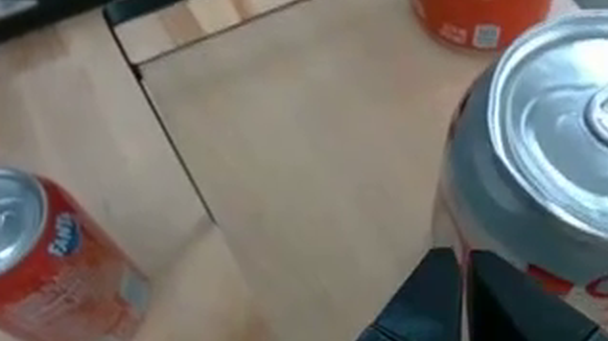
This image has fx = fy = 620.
* **the surface at (160, 311) depth:** 15.2 inches.
* **the surface at (394, 35) depth value:** 11.3 inches.
* **distance between the surface at (150, 119) and the surface at (394, 35):** 8.9 inches.
* **the surface at (263, 326) depth (from camera):** 14.7 inches.
